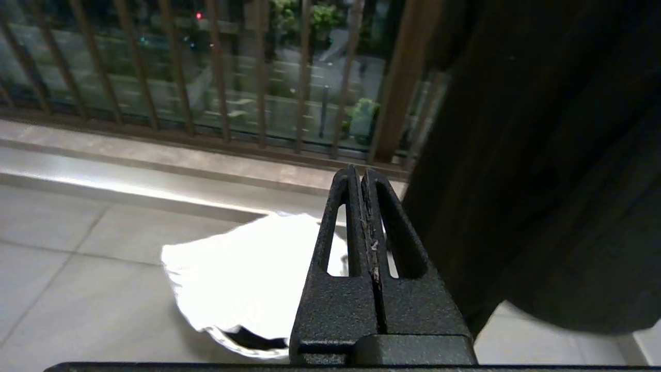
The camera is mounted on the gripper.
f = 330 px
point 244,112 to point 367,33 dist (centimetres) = 48
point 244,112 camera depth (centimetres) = 113
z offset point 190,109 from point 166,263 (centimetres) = 35
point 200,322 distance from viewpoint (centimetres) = 75
